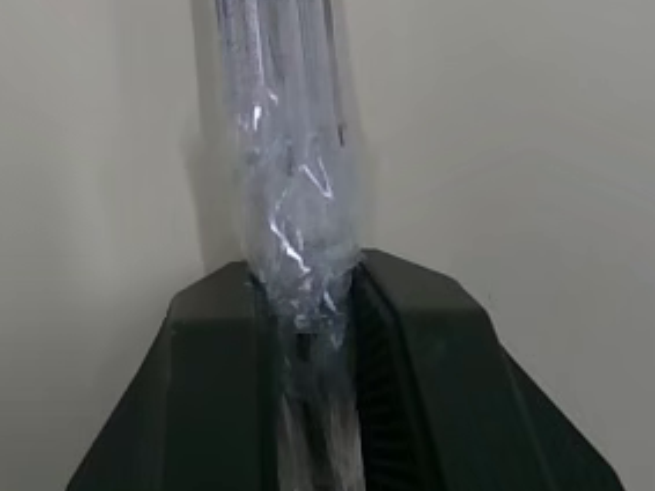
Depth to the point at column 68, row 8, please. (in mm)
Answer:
110 mm
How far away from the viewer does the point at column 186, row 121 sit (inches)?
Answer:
4.2 in
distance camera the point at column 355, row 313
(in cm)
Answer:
9.2 cm
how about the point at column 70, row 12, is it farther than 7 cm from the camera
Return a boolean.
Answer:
true
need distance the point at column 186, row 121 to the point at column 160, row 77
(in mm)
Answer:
7 mm
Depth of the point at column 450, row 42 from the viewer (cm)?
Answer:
11.4 cm
